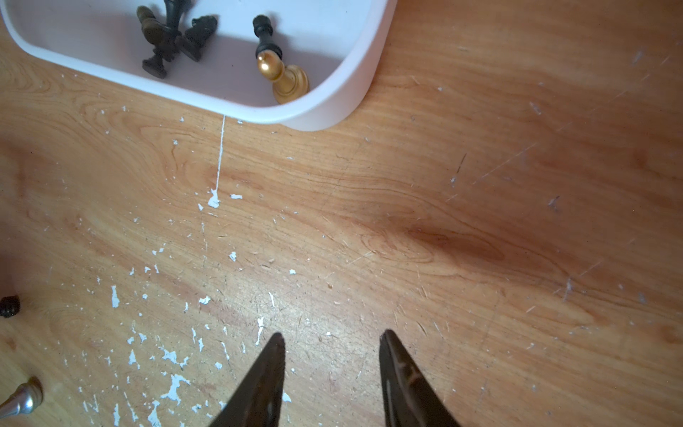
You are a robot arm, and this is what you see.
Q1. Could you estimate how far pixel (382,81) is from the camera (m)? Roughly is fine.
A1. ~0.15 m.

Q2. how far is pixel (497,119) from pixel (403,379) in real life
(Unit: m) Roughly is fine.
A2. ~0.14 m.

Q3. Which one is more in the foreground, pixel (369,257) or pixel (215,232)?
A3. Pixel (369,257).

Q4. Is pixel (403,379) more than 0.043 m from where the picture was taken? (Y/N)
A4. Y.

Q5. Checking: how far is pixel (118,352) from my camera right now (m)? Roughly is fine.
A5. ~0.22 m.

